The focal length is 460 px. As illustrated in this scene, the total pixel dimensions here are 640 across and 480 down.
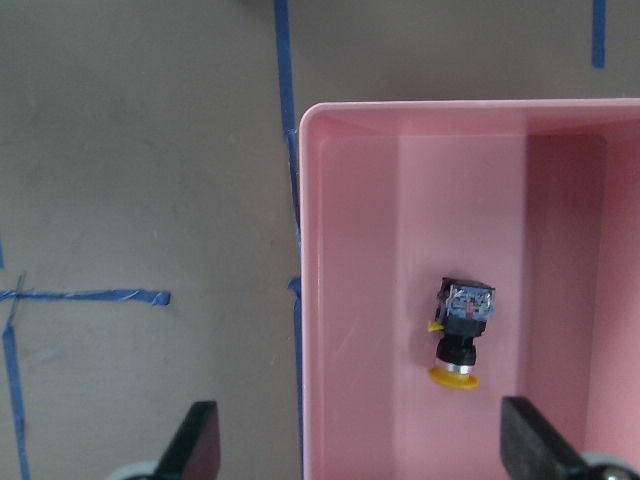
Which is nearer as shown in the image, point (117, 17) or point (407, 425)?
point (117, 17)

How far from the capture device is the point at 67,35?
34.3 centimetres

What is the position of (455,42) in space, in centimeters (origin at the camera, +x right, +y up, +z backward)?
(9.9, 14.7, -34.1)

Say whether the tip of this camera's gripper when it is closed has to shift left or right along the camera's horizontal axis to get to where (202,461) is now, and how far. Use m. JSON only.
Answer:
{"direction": "left", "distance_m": 0.045}

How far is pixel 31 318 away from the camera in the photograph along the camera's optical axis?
0.373 meters

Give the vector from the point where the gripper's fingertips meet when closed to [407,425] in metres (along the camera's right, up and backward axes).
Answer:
(0.058, -0.092, -0.218)

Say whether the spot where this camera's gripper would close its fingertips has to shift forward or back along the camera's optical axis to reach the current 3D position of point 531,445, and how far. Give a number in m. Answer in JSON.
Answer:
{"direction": "back", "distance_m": 0.038}

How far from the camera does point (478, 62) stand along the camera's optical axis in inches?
13.51

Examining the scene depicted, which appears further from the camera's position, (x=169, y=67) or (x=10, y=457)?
(x=10, y=457)

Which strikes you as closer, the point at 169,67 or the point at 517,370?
the point at 169,67

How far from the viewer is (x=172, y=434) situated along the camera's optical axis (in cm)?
38.5

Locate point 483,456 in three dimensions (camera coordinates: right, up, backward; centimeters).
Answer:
(13.4, -17.8, -38.4)

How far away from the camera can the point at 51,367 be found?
0.378 m

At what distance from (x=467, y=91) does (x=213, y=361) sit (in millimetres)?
288

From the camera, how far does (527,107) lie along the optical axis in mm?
254

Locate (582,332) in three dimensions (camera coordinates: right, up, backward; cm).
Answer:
(20.9, -7.3, -37.0)

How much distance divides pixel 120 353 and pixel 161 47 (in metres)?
0.241

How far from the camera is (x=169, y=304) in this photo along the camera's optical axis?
370 mm

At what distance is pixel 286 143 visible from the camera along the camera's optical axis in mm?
352

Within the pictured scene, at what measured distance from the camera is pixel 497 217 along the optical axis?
1.174ft

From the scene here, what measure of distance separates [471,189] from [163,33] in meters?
0.258

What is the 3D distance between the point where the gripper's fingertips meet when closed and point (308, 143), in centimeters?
15.0

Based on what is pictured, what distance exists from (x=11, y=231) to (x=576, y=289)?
447mm

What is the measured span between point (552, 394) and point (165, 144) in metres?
0.366

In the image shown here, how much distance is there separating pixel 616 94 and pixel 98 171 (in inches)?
15.58
